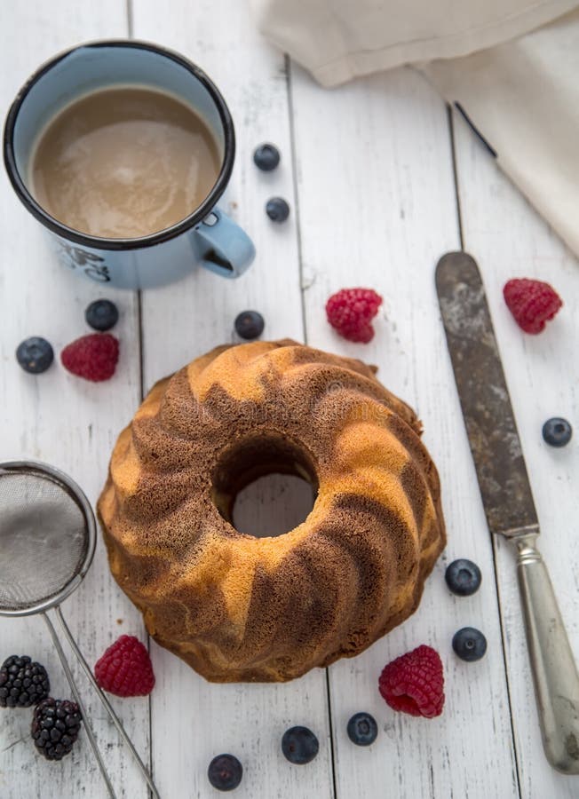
Q: Estimate how far from the lens the marble bundt cake at pixel (293, 567) is. (in cm)
A: 50.0 centimeters
Q: Estimate how far from the lens the raspberry at pixel (415, 683) is. (in cm)
A: 54.6 centimeters
Q: Estimate how far from the lens the coffee in mug at pixel (123, 162) is. (in cm)
A: 53.8 centimeters
